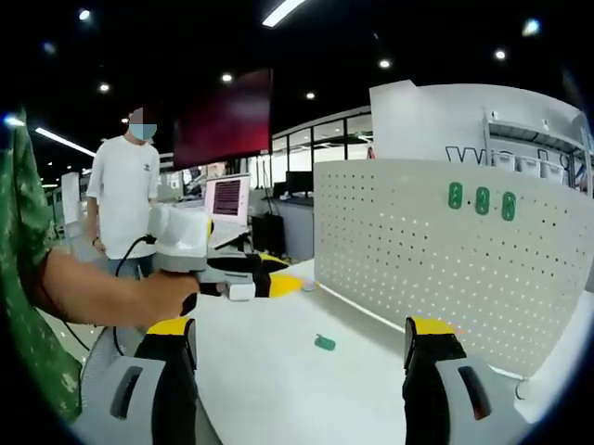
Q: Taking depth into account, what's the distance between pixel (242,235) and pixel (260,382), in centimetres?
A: 59.4 cm
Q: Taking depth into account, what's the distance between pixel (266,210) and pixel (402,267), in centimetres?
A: 277.0 cm
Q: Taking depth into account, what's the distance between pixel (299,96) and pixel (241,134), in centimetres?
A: 359.3 cm
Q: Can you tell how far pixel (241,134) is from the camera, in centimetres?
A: 63.4 cm
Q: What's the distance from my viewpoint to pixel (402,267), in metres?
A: 0.358 m
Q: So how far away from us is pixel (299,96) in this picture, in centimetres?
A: 333.4 cm
